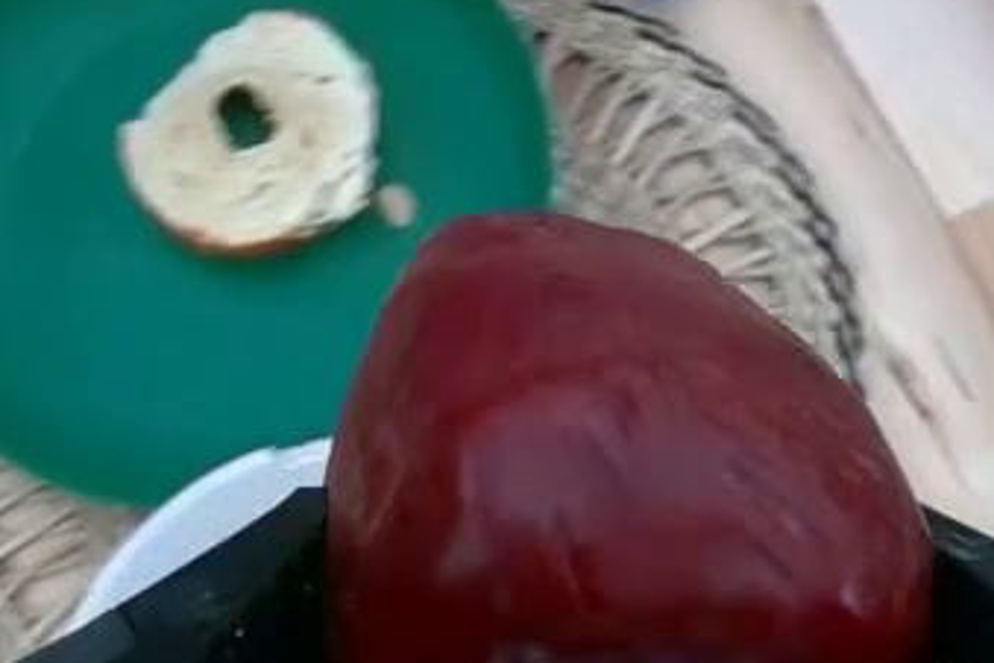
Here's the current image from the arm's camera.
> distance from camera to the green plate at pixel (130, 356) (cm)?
roughly 36.2 cm
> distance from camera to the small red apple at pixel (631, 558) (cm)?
roughly 7.2 cm
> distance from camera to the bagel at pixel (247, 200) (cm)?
roughly 34.9 cm
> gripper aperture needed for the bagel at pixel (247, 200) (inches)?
roughly 3.9 in
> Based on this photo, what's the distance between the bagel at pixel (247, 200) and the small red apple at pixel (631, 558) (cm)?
roughly 30.7 cm
